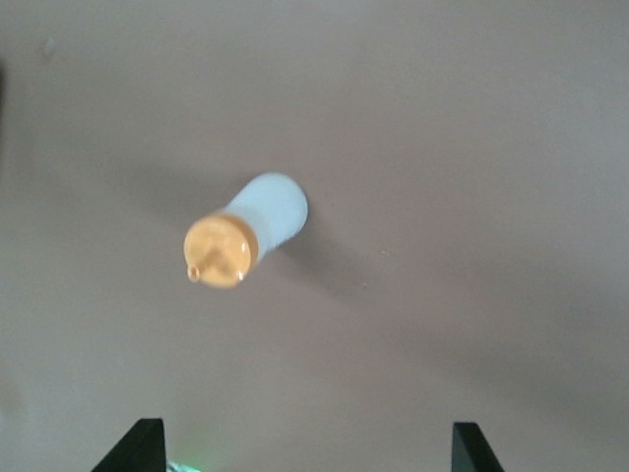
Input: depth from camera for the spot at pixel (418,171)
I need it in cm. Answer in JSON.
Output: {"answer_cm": 47.2}
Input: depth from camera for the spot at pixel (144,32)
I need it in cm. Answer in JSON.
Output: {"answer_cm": 49.2}
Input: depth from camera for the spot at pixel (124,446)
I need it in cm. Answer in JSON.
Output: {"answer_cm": 13.2}
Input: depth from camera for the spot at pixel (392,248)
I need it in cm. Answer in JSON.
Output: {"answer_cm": 50.0}
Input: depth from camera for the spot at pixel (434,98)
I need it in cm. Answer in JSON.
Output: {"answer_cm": 45.1}
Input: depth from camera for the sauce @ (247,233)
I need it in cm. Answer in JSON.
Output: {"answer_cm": 36.4}
